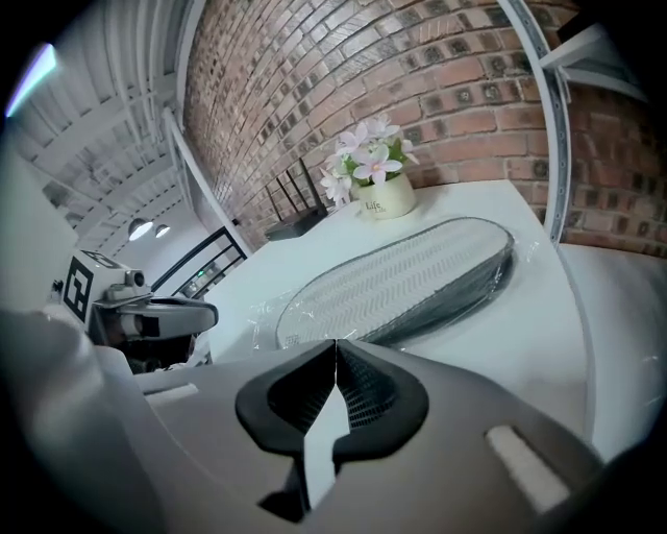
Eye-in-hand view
Q1. I'd like the distance from the camera to the spot at pixel [468, 189]. Use centimeters.
A1. ~27.7 cm

Q2. Give me the depth of the spot at pixel [319, 260]. Use centimeters.
A2. ~30.4 cm

Q3. Work out how much farther the spot at pixel [341, 131] lies from the camera than the spot at pixel [413, 219] does. Use centimeters.
A3. ~14.6 cm

Q4. Which one is closer up, the spot at pixel [237, 176] or the spot at pixel [339, 168]?
A4. the spot at pixel [339, 168]

